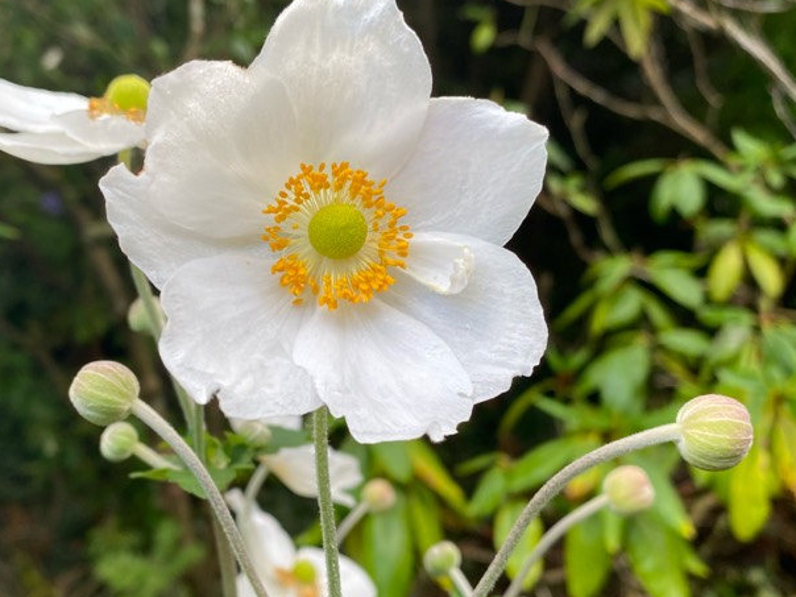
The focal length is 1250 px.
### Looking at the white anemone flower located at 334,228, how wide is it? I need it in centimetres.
6.8cm

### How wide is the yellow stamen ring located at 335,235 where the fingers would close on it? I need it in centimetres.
2.2cm

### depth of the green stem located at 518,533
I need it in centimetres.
18.4cm

